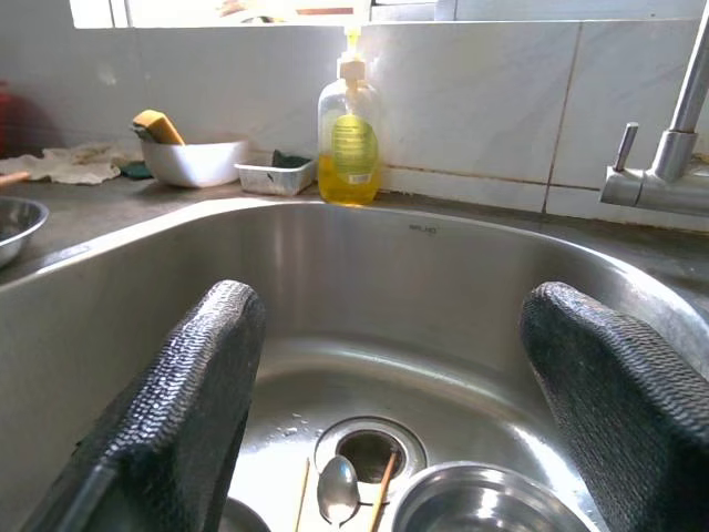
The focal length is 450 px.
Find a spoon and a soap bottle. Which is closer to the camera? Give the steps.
Spoon: at (338, 493), depth ≈ 39.4 cm
Soap bottle: at (348, 104), depth ≈ 48.5 cm
Compare the depths: 39.4 < 48.5
Closer to the camera: spoon
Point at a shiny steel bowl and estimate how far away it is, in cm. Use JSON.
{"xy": [454, 495], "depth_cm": 35.9}
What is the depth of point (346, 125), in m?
0.481
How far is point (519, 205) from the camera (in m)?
0.507
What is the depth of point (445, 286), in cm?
50.0
